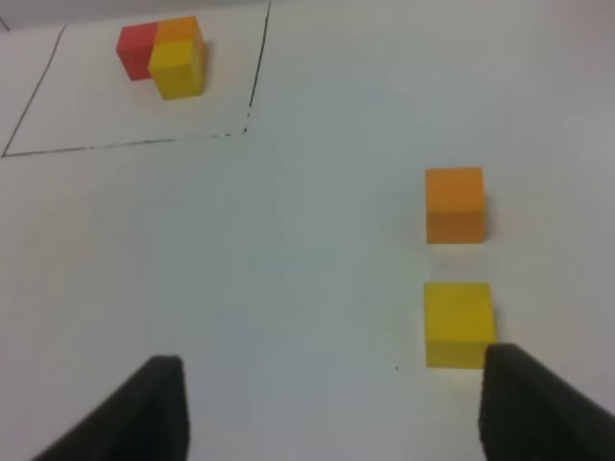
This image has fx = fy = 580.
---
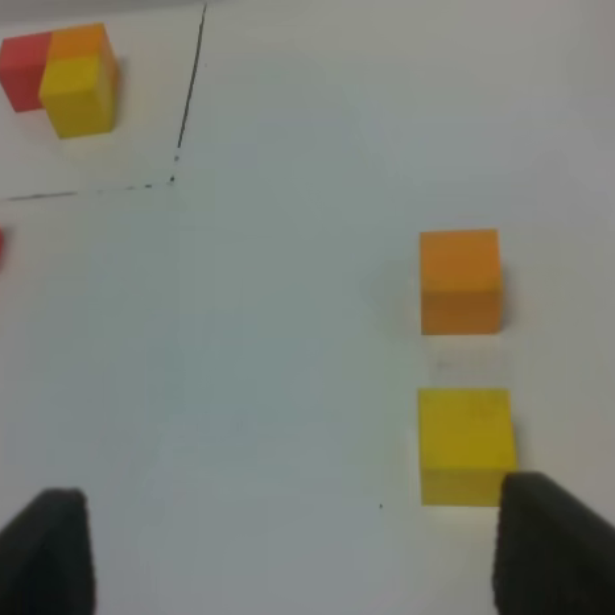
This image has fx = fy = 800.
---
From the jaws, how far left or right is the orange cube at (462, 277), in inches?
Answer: Best guess: 4.3 in right.
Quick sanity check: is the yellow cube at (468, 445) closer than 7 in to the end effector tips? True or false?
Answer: false
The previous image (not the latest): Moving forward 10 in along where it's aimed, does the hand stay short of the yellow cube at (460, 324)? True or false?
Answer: false
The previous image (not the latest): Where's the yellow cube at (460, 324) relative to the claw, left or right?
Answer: The answer is right.
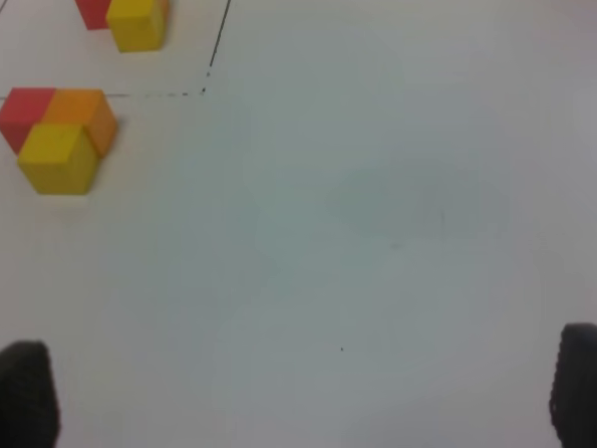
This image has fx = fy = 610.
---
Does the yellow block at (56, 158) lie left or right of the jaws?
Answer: Left!
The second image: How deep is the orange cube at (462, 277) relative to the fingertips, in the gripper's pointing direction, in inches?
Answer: Roughly 11.1 in ahead of the tips.
